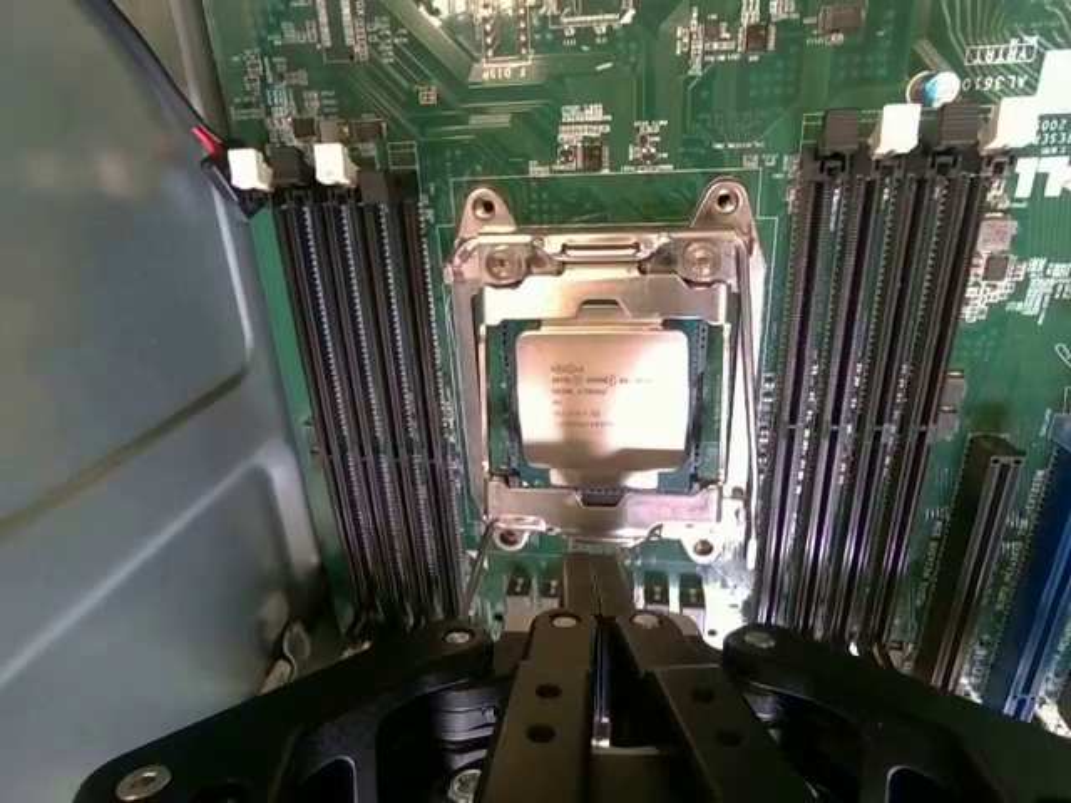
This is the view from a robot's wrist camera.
The cpu at 599,397 — how wide is it in reality (mm)? A rough figure will do.
Answer:
43 millimetres
Give me the range from the camera to the green motherboard at 553,101. In mm, please. A rough figure will do.
Answer:
146 millimetres
Can you tell how far the cpu at 599,397 is from the camera (mm)? A rough figure will do.
Answer:
164 millimetres
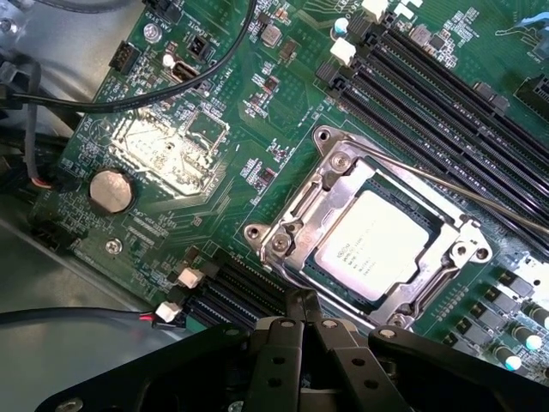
The coin battery at 111,190 — how wide is it in reality (mm)? A rough figure will do.
Answer:
22 millimetres
Give me the range from the camera to the cpu at 373,245. In mm, please. A rough figure will do.
Answer:
153 millimetres
Can you tell how far the coin battery at 111,190 is from the camera (mm)? A rough figure will do.
Answer:
157 millimetres
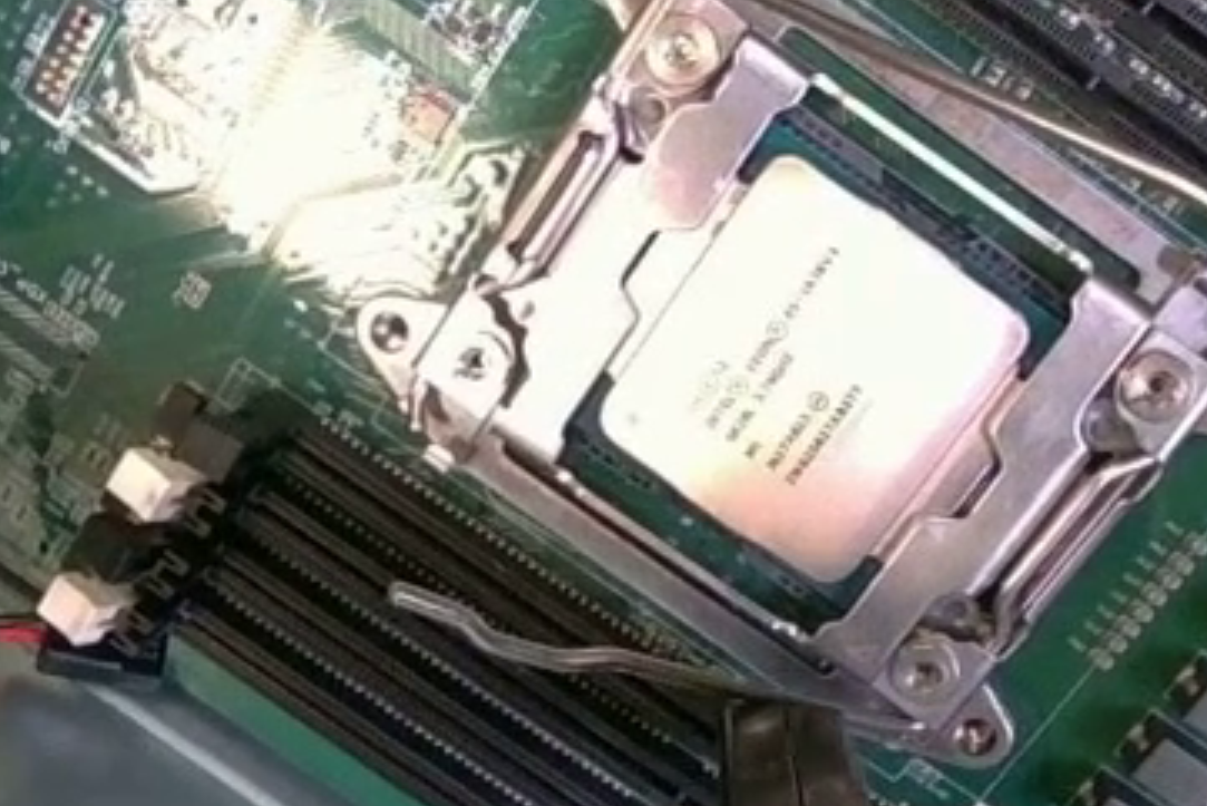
Give me the range from the camera to the cpu at 810,366. In mm, please. A rough figure will do.
Answer:
158 millimetres
